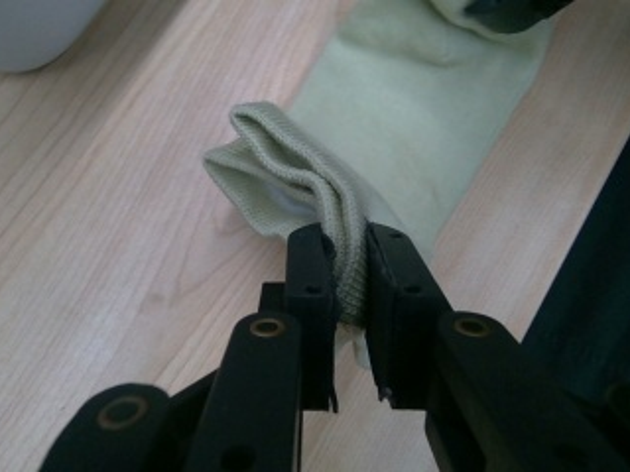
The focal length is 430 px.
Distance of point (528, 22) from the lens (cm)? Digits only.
15.1

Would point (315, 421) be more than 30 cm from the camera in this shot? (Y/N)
N

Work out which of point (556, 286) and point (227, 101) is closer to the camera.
point (227, 101)

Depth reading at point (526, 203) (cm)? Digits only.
18.4

